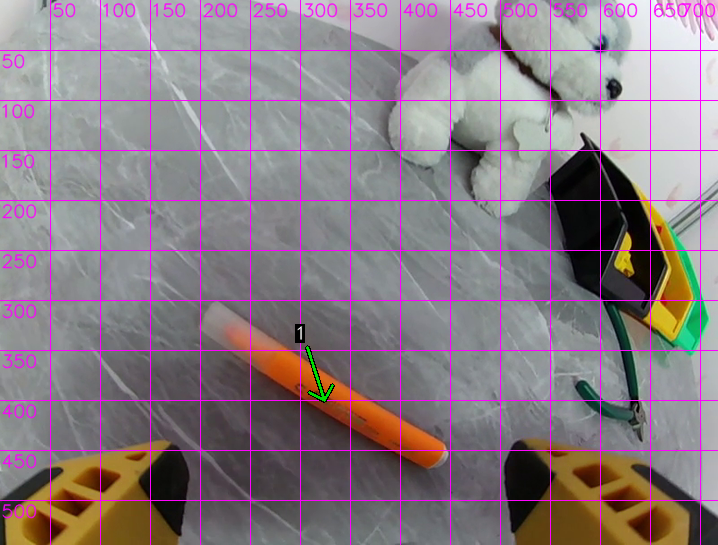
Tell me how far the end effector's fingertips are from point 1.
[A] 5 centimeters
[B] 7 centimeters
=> B
